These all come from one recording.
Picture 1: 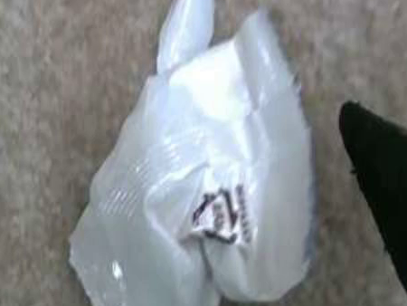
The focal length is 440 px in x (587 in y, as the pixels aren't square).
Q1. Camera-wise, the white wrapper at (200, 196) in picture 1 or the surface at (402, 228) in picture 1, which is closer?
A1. That would be the surface at (402, 228) in picture 1.

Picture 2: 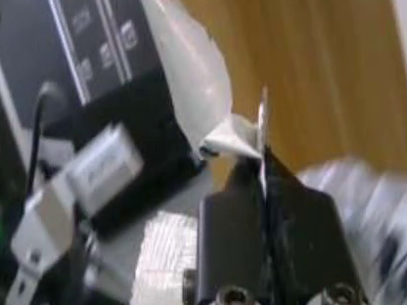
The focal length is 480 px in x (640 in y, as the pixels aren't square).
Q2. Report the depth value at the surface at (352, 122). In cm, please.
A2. Maybe 66.2 cm.

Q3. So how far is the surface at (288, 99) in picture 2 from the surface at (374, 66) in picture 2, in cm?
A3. The distance is about 17.0 cm.

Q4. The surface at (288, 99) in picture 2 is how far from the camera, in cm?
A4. It's 60.4 cm away.

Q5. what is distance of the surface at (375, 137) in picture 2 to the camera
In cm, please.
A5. Approximately 68.6 cm.

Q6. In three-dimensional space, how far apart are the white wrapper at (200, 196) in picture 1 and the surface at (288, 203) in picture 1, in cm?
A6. Best guess: 2.7 cm.

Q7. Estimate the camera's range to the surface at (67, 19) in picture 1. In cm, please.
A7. Estimated at 16.3 cm.

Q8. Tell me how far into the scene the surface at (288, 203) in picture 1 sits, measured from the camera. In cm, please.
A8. Roughly 14.1 cm from the viewpoint.

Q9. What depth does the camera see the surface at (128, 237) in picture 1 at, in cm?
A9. Looks like 14.2 cm.

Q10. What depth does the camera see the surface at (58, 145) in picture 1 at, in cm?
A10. 16.0 cm.

